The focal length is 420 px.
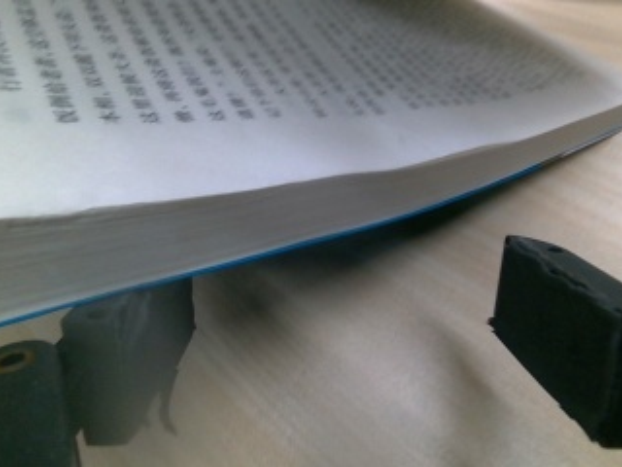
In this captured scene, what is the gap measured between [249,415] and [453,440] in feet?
0.173

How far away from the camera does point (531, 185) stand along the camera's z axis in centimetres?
15.5

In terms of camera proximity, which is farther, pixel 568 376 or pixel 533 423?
pixel 533 423

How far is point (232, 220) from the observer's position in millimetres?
92

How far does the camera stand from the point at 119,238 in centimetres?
6.9

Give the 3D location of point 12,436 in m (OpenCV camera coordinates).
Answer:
(-0.033, 0.023, 0.047)

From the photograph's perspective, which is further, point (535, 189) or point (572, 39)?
point (572, 39)

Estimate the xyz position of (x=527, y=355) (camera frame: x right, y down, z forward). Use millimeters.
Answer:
(42, 24, 82)

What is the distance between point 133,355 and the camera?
67 mm

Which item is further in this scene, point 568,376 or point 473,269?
point 473,269

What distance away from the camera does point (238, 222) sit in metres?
0.093

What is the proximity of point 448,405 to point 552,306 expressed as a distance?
4.9 centimetres

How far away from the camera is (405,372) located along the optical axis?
0.385 feet

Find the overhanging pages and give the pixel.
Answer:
(187, 117)

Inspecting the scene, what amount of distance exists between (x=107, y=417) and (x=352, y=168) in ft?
0.242

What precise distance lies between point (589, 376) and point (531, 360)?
0.014m

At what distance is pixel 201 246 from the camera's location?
8.4 centimetres

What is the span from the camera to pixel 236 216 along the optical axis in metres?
0.092
